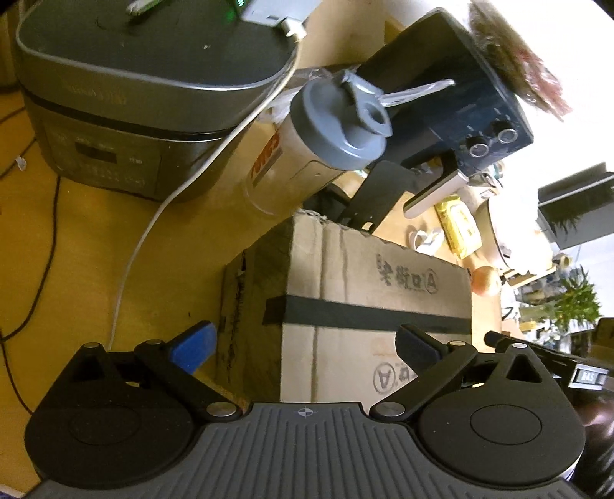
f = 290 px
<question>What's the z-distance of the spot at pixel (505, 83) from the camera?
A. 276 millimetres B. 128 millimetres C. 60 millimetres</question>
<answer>A. 276 millimetres</answer>
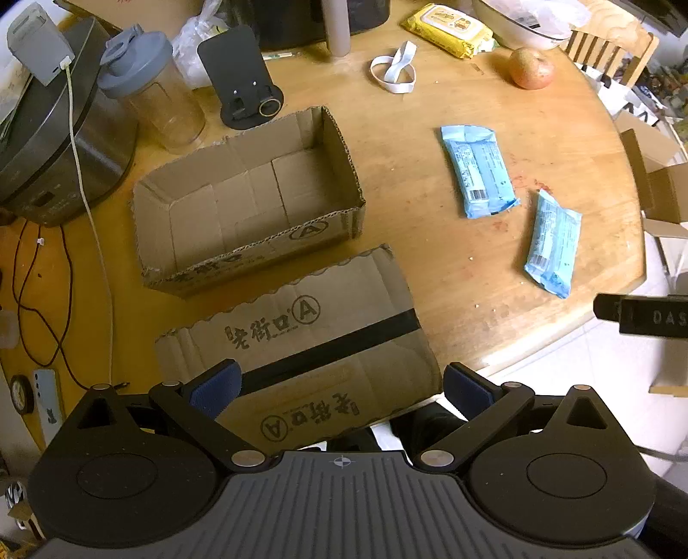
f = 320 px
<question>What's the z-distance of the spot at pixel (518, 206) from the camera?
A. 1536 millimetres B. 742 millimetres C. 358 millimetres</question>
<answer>C. 358 millimetres</answer>
